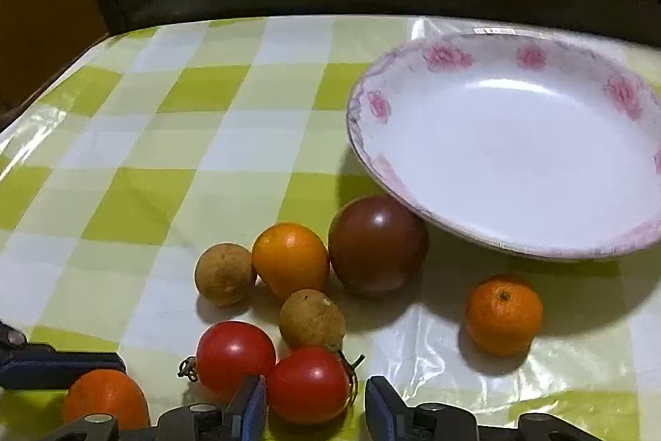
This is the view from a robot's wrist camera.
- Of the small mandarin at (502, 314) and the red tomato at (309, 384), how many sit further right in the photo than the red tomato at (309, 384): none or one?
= one
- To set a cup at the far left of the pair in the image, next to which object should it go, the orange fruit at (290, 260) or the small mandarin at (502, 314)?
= the orange fruit
